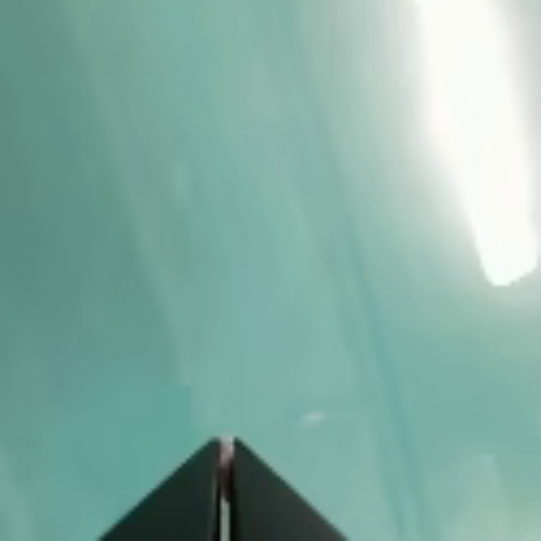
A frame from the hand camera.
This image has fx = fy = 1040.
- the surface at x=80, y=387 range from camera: 33 cm
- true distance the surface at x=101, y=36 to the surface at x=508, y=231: 18 cm
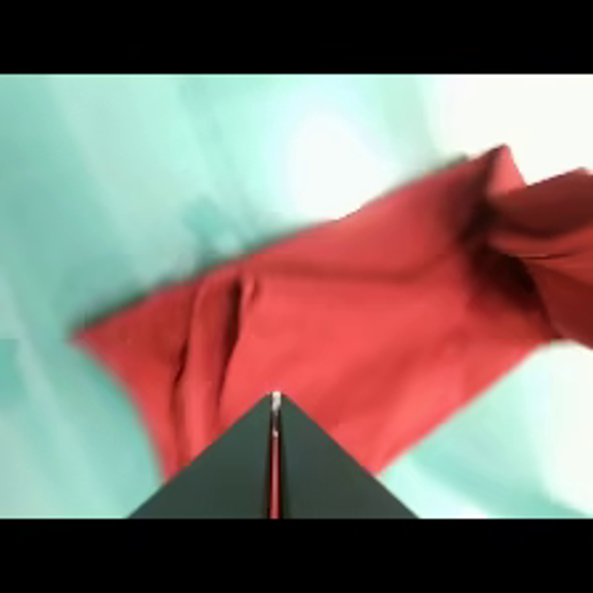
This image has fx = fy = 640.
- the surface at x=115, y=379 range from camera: 33 cm
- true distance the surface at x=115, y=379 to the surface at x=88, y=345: 2 cm
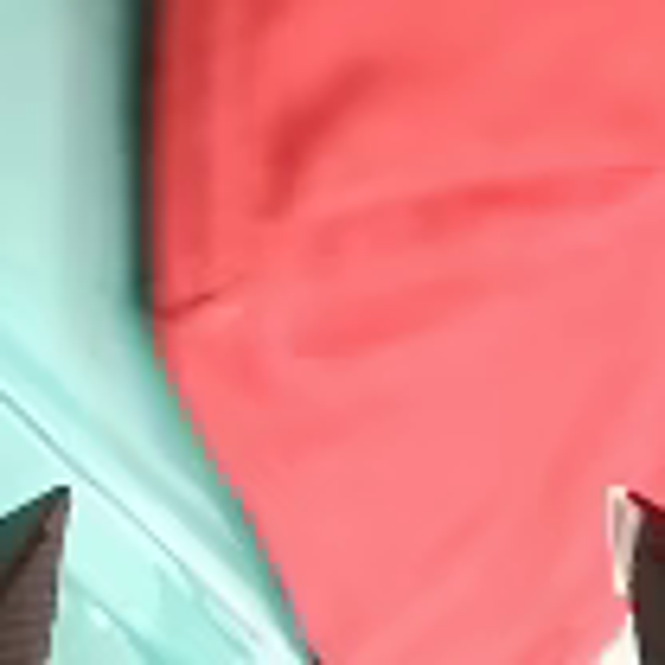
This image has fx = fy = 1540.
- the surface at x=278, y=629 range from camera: 32 cm
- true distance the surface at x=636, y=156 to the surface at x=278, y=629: 12 cm
